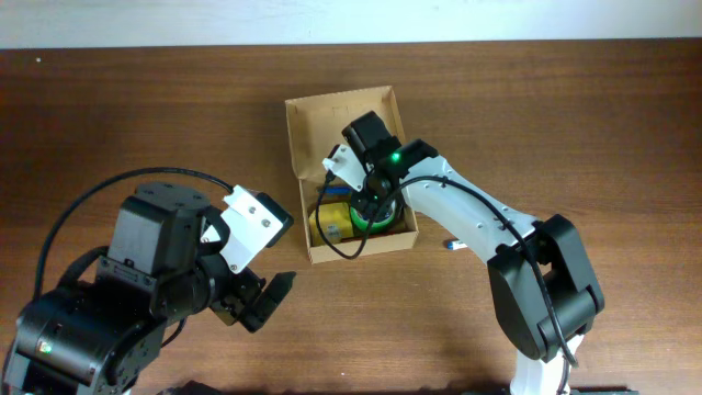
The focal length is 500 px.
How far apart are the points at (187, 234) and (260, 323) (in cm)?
15.9
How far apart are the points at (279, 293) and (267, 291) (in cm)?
1.4
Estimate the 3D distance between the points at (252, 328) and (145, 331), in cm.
17.2
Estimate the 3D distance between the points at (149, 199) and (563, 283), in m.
0.397
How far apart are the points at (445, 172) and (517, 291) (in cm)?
17.8
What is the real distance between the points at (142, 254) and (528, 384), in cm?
48.7
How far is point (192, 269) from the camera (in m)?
0.457
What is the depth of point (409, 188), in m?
0.605
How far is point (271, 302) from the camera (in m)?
0.508
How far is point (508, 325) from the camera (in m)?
0.515
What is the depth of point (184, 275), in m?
0.440
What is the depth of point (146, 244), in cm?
37.3
